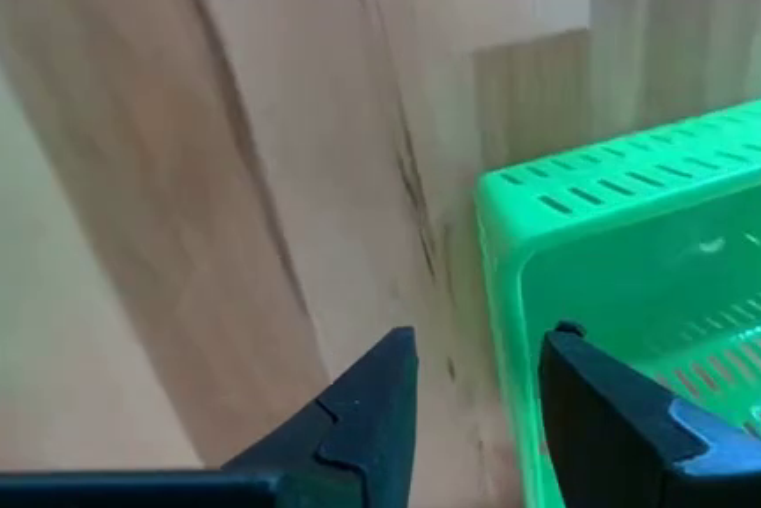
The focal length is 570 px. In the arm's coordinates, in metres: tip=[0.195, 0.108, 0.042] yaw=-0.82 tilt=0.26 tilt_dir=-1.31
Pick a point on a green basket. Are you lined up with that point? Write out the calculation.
Green basket: pixel (747, 239)
Spot straight below the gripper: (417, 225)
Error right in the picture: about 0.112 m
Error up in the picture: about -0.017 m
Picture right, in the arm's axes = (cos(yaw), sin(yaw)) = (cos(-0.82), sin(-0.82)) = (0.682, -0.731)
Picture up, in the arm's axes = (-sin(yaw), cos(yaw)) = (0.731, 0.682)
Move = error right * picture right + error up * picture up = 0.112 * (0.682, -0.731) + (-0.017) * (0.731, 0.682) = (0.064, -0.093) m
Goal = tip + move = (0.195, 0.108) + (0.064, -0.093) = (0.259, 0.015) m
Distance to move = sqrt(0.064^2 + (-0.093)^2) = 0.113 m
Lined up (within 0.02 m)? 0.113 >= 0.02, so no
